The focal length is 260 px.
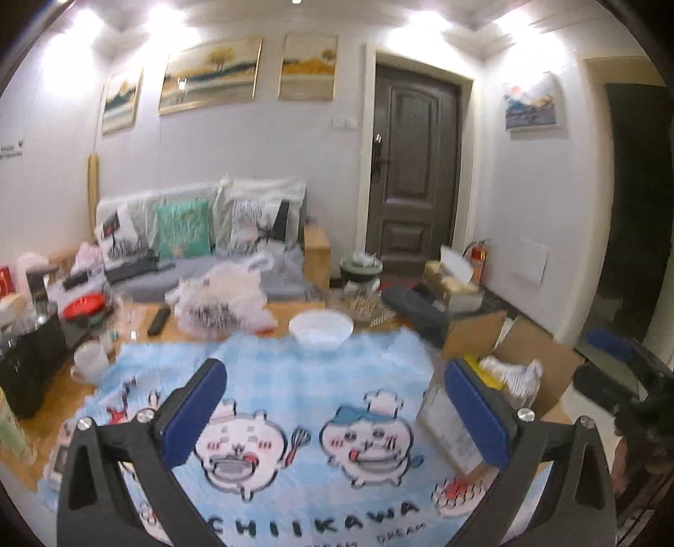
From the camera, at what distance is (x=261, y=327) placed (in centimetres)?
57.2

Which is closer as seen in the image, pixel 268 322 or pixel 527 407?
pixel 527 407

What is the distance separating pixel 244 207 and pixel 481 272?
192.9cm

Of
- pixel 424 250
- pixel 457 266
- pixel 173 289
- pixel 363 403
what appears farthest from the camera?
pixel 424 250

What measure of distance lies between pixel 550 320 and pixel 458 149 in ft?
5.507

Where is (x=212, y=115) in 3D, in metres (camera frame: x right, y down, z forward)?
(-0.900, -1.232, 1.418)

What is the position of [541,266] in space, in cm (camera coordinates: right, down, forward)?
(141.4, -12.5, 137.1)

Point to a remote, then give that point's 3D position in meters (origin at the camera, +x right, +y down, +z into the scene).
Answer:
(158, 322), at (-0.475, 0.100, 0.567)

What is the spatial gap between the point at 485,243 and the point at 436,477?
2157 millimetres

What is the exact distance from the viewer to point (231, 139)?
4.973ft

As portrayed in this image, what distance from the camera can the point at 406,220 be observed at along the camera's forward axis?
7.114 ft

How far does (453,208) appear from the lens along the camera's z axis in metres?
2.183

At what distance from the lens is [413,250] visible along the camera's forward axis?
2.282 m

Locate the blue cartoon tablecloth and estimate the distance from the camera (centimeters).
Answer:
(303,421), 36.3 centimeters

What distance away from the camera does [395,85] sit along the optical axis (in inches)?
66.30

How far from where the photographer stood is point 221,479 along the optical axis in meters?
0.243

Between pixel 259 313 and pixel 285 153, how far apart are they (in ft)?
4.805

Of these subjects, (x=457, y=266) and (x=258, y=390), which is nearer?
(x=258, y=390)

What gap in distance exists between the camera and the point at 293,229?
165.5cm
